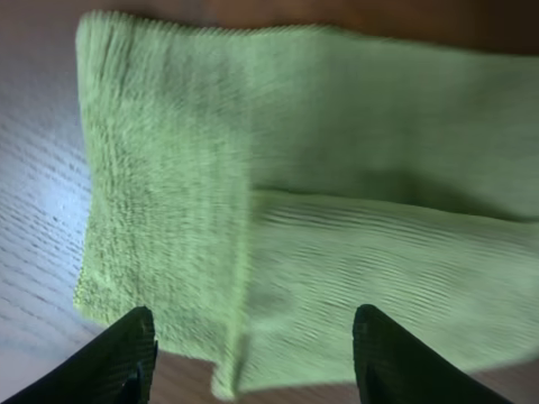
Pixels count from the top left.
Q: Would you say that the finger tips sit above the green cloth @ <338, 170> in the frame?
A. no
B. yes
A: A
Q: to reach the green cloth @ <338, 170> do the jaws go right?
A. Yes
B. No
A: A
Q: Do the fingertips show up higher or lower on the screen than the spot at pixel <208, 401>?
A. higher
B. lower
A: A
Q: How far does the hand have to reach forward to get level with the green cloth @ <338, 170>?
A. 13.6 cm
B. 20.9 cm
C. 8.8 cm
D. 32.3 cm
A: C
